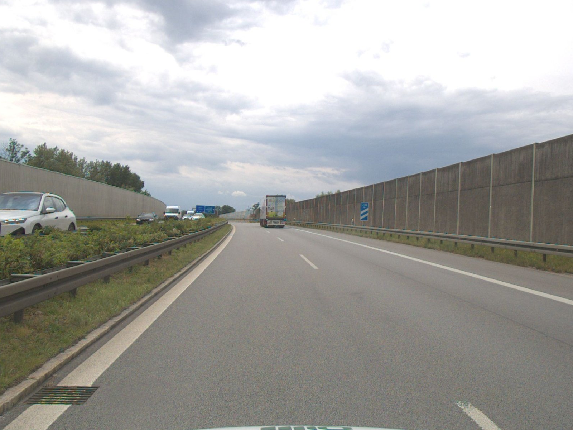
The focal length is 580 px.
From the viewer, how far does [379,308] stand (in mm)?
9545

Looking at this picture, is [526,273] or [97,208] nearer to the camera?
[526,273]

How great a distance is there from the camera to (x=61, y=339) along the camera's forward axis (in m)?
6.45

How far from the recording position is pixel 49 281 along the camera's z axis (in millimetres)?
6652

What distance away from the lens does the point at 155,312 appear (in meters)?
9.05

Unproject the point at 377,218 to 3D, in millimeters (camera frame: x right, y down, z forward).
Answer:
(7762, 260, 49659)

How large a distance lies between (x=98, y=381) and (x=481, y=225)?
82.0 feet

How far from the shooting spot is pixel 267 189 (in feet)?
239

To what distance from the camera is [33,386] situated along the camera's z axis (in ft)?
16.2

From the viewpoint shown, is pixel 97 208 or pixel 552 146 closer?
pixel 552 146

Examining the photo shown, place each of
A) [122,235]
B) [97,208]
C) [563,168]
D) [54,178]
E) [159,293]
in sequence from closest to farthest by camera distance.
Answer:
1. [159,293]
2. [122,235]
3. [563,168]
4. [54,178]
5. [97,208]

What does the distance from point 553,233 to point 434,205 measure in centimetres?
1393

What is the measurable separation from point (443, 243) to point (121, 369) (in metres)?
23.6

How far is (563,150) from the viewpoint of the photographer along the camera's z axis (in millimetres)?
20602

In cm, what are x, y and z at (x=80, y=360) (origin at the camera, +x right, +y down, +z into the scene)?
(-215, 144, 599)

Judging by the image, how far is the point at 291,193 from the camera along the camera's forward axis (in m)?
73.0

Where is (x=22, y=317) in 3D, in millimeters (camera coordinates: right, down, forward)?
(-3138, 1163, 6826)

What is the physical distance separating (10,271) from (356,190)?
53660 mm

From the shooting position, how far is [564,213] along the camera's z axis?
20446 millimetres

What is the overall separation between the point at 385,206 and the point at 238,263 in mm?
30196

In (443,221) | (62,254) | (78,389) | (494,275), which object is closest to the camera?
(78,389)

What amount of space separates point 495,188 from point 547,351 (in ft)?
68.3

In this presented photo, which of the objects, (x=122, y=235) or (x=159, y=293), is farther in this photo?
(x=122, y=235)
